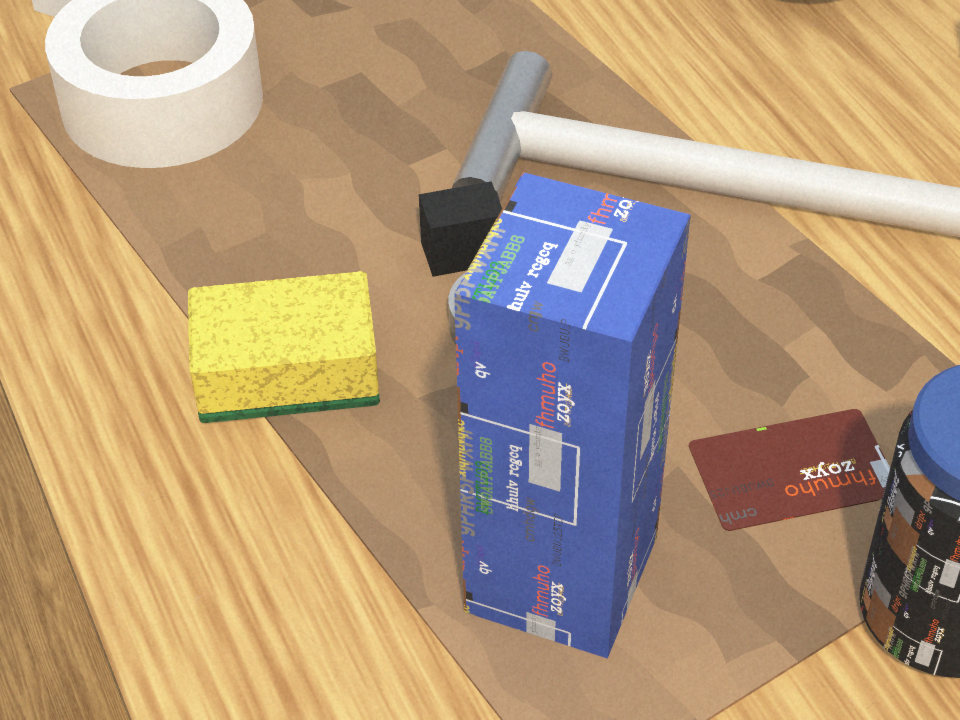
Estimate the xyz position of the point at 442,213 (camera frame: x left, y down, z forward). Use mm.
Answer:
(19, -74, 885)

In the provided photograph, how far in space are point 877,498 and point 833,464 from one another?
2.6cm

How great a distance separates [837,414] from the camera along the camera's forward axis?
83.5 cm

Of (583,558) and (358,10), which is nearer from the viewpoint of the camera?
(583,558)

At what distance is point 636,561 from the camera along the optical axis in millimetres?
748

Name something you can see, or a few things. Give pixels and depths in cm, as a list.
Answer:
- sponge (282, 347): 81.7 cm

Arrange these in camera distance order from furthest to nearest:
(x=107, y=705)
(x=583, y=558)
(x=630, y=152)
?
1. (x=107, y=705)
2. (x=630, y=152)
3. (x=583, y=558)

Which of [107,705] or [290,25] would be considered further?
[107,705]

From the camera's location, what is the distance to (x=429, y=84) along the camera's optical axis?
3.307 ft

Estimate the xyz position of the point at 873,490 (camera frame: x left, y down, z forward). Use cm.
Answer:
(-18.0, 6.0, 80.4)

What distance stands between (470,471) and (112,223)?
334mm

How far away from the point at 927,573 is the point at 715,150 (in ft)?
1.021

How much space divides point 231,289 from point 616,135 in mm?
230

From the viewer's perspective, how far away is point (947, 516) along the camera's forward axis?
0.662 m

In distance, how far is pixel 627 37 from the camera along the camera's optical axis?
1.040 metres

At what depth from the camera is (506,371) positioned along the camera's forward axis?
63.7 centimetres

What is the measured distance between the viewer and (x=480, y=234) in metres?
0.889

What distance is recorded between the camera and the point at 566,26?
104.8 centimetres
